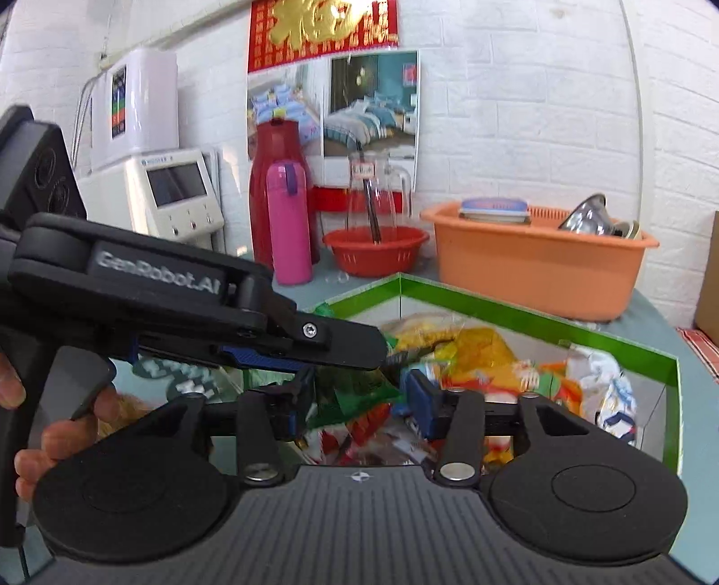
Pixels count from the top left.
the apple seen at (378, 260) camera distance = Not in frame.
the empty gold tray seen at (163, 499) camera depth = No empty gold tray in view.
